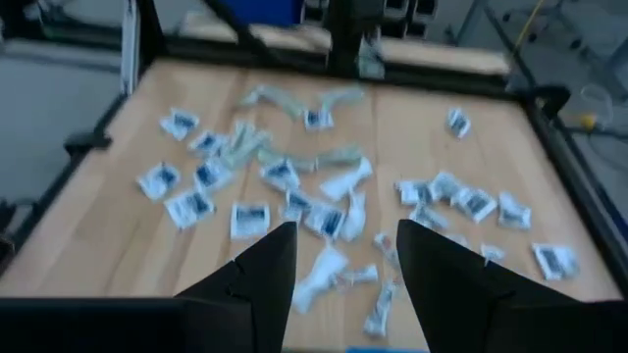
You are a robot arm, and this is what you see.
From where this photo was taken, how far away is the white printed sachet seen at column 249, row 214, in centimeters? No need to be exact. around 41 centimeters
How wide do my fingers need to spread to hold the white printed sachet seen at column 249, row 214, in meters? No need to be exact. around 0.05 meters
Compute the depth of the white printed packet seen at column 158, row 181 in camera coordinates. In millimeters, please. around 432 millimeters
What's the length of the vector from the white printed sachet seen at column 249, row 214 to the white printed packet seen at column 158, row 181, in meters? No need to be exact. around 0.14 meters
